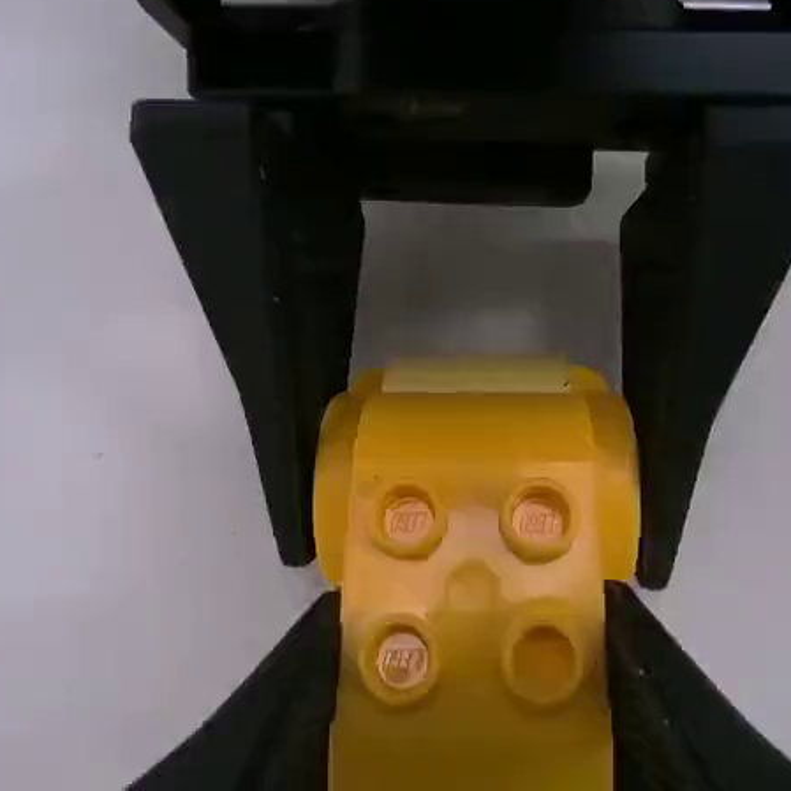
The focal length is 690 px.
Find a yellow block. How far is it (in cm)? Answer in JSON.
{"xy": [478, 504], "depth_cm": 8.7}
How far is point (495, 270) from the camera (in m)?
0.164
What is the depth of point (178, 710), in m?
0.126
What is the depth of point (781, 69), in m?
0.085
